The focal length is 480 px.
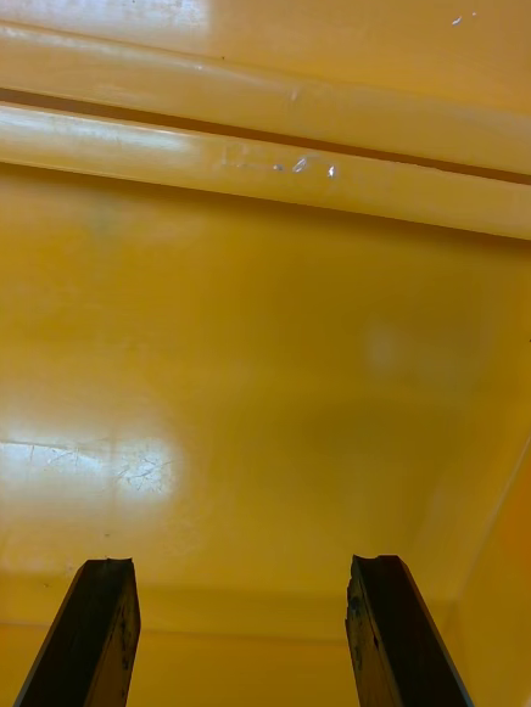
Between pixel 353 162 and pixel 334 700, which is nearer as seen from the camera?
pixel 353 162

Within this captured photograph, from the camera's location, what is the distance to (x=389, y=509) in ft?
0.879

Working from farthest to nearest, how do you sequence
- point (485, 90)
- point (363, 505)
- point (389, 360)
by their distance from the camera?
point (363, 505) > point (389, 360) > point (485, 90)

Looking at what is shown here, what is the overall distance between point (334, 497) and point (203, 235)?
155 millimetres

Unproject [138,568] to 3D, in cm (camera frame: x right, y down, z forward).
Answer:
(-7.3, 12.4, 27.2)

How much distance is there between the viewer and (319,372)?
0.754 ft

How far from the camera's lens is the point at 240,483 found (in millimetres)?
253

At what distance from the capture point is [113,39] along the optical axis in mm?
168

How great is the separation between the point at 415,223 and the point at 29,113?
0.372 ft

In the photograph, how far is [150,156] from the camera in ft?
0.418

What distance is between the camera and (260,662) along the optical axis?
29.8cm

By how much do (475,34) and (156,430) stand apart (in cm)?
21.3

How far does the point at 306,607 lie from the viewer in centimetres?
29.5

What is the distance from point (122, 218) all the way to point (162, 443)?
0.111 metres

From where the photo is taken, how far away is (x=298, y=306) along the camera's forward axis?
0.707 feet

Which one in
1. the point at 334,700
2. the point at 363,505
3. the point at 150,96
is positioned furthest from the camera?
the point at 334,700

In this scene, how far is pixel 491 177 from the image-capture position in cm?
13.7

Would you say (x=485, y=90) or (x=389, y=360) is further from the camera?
(x=389, y=360)

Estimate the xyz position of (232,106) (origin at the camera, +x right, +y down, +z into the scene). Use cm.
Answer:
(-0.9, -6.5, 12.4)

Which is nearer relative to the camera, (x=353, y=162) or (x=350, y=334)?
(x=353, y=162)

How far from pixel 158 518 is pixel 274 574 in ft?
0.257

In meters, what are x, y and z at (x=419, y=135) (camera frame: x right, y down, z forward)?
(0.042, -0.060, 0.131)

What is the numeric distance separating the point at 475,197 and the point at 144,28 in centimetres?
13.0
